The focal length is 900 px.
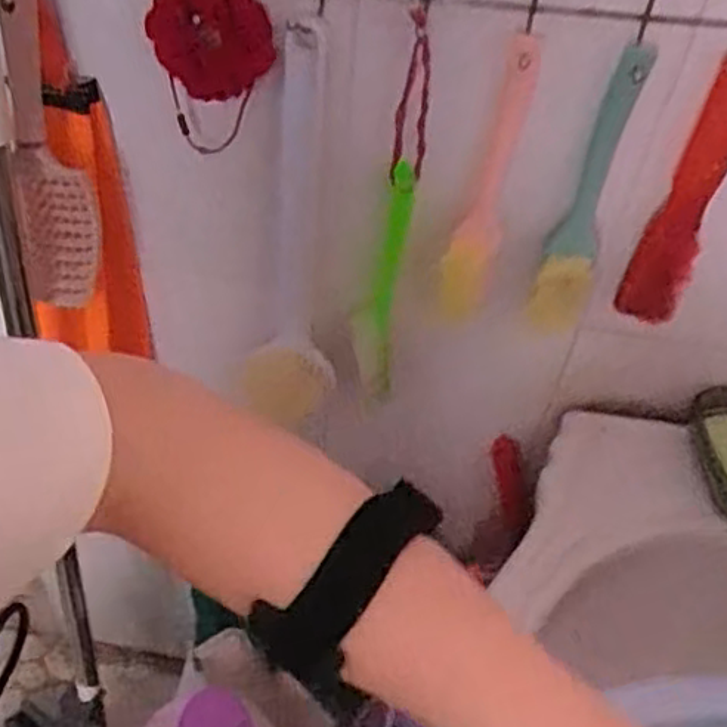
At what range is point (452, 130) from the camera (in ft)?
1.95

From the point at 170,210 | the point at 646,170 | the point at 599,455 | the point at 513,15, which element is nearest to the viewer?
the point at 513,15

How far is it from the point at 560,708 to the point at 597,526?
0.45m

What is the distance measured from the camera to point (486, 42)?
0.54 m

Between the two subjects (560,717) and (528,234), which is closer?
(560,717)

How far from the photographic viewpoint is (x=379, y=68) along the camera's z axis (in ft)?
1.87

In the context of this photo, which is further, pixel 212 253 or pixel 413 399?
pixel 413 399

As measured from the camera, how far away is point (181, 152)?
0.62m

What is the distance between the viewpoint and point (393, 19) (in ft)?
1.76

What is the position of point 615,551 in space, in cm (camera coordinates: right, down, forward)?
(19.4, 14.7, 70.9)

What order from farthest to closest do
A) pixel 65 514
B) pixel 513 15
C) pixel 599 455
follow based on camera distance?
pixel 599 455 > pixel 513 15 > pixel 65 514

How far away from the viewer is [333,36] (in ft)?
1.81

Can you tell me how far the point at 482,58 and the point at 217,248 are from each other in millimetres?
256

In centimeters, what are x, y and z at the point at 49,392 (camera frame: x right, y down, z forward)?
(-9.4, 0.9, 26.3)

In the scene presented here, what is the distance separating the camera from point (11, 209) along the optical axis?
61.3 cm

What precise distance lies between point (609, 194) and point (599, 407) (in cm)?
21.9

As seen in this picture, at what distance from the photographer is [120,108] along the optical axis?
0.60 m

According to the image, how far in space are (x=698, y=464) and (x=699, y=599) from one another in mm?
105

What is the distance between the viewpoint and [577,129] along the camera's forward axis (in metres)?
0.59

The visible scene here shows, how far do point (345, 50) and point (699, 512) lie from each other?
441 mm

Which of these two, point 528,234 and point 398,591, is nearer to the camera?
point 398,591

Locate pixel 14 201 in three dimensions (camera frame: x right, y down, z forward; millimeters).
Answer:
(-243, -112, 607)

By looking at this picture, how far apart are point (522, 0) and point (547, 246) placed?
174 millimetres
